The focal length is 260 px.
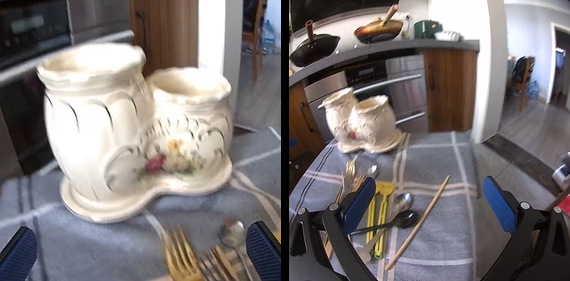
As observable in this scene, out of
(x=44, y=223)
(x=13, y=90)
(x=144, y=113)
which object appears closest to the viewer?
(x=144, y=113)

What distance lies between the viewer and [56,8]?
1.473 feet

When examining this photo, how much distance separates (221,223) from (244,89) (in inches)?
70.87

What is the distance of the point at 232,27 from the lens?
0.979 meters

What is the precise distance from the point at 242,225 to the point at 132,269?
116 millimetres

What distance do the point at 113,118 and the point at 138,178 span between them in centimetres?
6.5

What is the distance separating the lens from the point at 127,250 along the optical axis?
0.218 m

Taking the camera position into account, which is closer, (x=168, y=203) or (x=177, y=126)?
(x=177, y=126)

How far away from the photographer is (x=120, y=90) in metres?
0.180

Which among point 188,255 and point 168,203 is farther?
point 168,203

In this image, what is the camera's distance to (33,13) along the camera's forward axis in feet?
1.355

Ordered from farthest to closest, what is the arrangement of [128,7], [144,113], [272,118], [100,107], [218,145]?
[272,118] → [128,7] → [218,145] → [144,113] → [100,107]

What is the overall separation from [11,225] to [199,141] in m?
0.212

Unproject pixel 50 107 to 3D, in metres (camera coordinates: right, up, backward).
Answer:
(-0.068, 0.026, -0.189)

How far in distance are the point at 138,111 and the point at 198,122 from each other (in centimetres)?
5.3

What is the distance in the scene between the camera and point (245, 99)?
1688 millimetres

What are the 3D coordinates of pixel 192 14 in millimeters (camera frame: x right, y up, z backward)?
(197, 481, -897)

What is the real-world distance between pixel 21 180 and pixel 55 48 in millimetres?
293

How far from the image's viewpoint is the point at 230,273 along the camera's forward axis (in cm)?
19.0

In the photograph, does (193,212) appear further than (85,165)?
Yes

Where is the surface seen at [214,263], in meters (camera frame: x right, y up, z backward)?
(0.064, -0.106, -0.201)

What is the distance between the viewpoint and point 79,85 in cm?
16.9

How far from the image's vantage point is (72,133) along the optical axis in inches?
7.29
